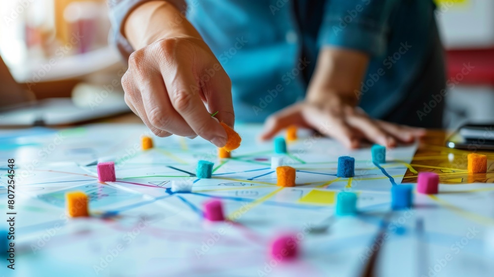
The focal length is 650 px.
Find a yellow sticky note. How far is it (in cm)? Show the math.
Pixel: (319, 198)
Edge pixels: (298, 200), (334, 197)
Size in the image = sqrt((334 - 298)^2 + (200 - 197)^2) = 36 px
Real size ≈ 4.5 cm
Distance from the camera = focal length * real size / size in the image = 650 * 4.5 / 36 = 81.2 cm
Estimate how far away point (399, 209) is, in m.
0.773
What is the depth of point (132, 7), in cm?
106.8
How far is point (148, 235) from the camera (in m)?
0.720
